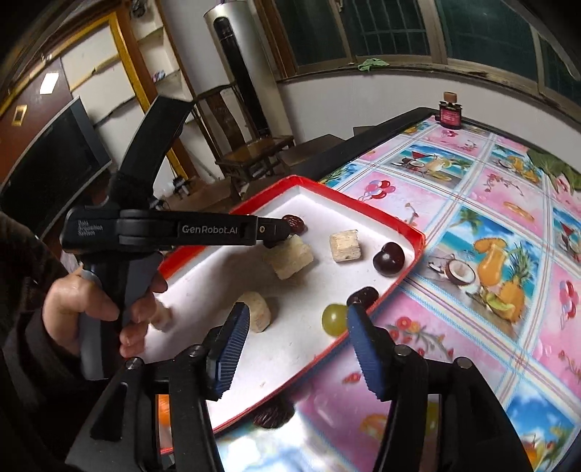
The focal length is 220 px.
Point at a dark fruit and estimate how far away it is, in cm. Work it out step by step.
Pixel: (297, 225)
Endpoints: (288, 214), (302, 232)
Apparent span = √((302 - 288)² + (232 - 214)²) = 23 px
True span ≈ 2.6 cm
Distance from the camera = focal length · true span / apparent span = 220 · 2.6 / 23 = 24.9 cm
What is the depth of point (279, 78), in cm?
153.3
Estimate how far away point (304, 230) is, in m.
0.257
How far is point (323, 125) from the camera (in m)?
1.644
